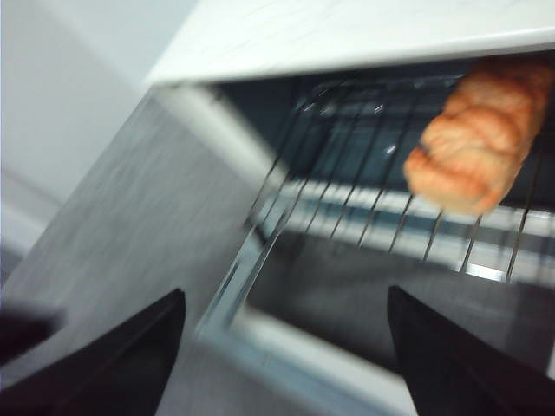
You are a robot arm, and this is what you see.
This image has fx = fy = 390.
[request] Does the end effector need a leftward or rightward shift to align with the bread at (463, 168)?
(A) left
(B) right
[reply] B
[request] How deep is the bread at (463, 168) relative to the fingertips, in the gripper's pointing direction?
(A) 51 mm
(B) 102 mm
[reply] B
